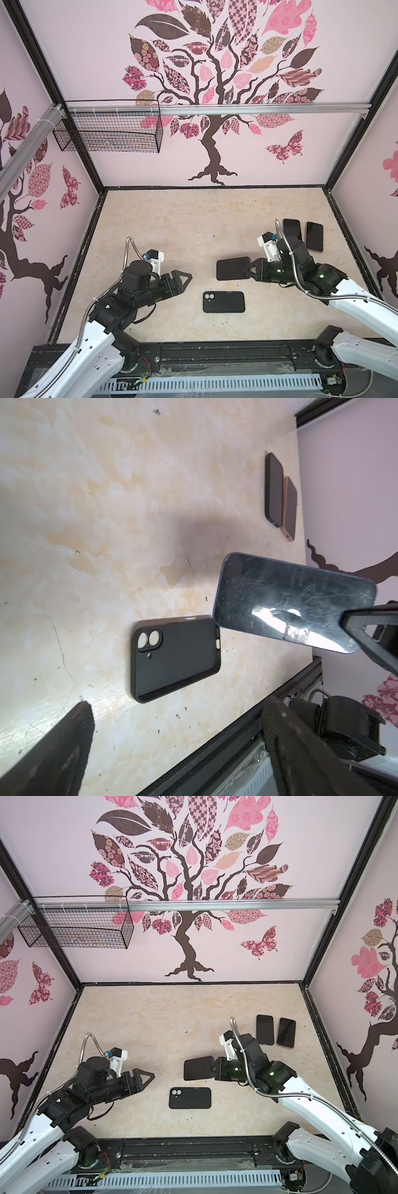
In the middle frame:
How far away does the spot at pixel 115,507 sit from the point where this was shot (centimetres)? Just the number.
22.1
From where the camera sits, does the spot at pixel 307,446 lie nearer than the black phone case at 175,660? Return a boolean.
false
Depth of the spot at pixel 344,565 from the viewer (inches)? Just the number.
27.9
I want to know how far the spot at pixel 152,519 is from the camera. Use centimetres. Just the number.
25.9
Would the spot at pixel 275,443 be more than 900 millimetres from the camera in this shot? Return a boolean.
false
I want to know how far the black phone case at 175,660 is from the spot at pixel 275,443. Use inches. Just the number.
22.1
